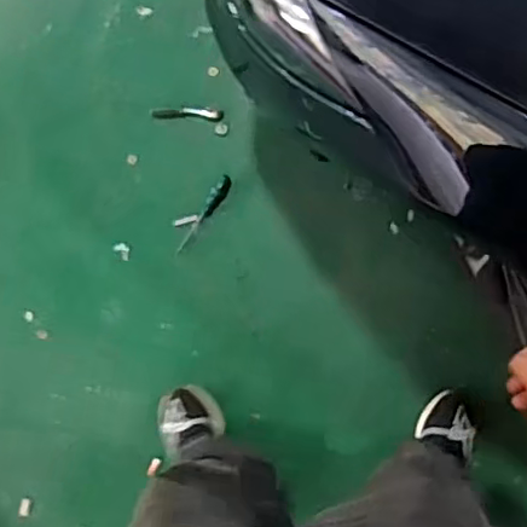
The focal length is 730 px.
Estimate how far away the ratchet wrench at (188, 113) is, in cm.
145.6
